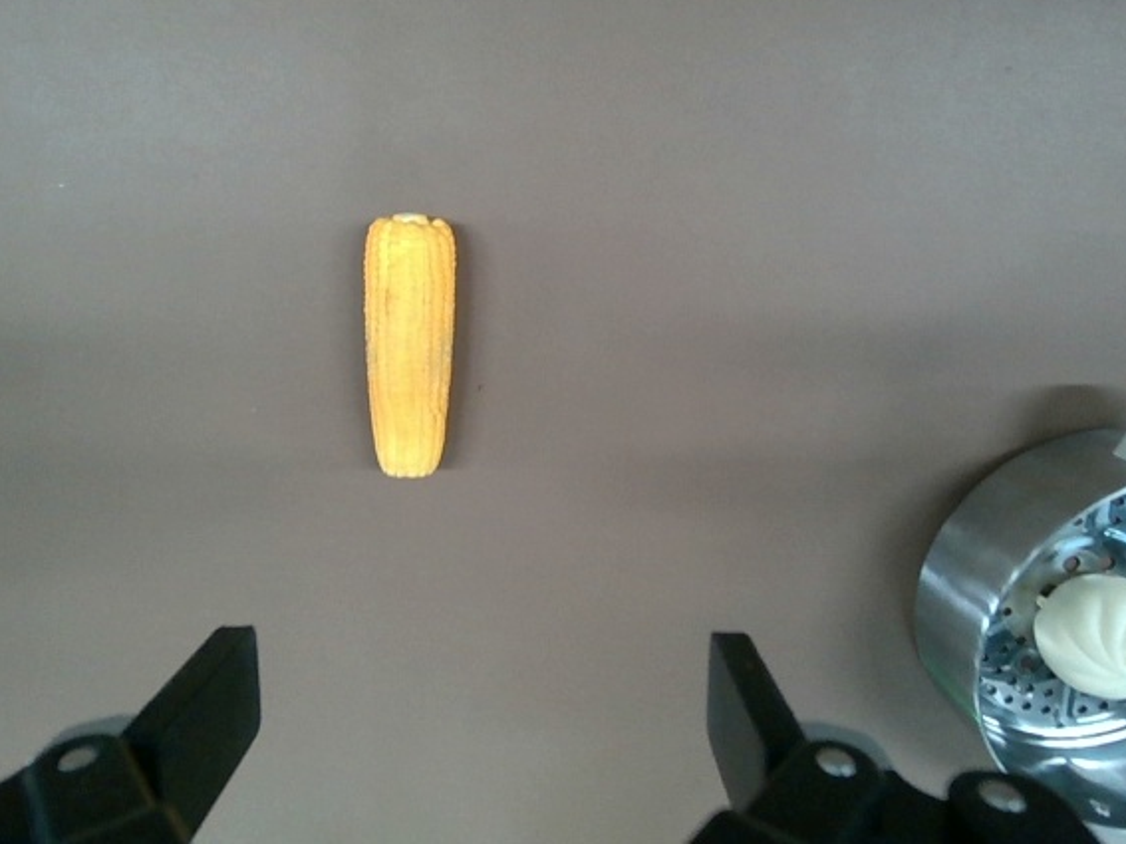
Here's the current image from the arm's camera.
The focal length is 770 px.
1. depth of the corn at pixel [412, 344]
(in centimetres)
Estimated at 43.4 cm.
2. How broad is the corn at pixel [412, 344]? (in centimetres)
5.0 cm wide.
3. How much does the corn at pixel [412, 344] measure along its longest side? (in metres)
0.155 m end to end.
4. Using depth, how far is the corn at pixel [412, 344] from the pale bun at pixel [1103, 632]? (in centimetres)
The distance is about 46.1 cm.
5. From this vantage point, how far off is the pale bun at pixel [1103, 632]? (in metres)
Estimated at 0.474 m.
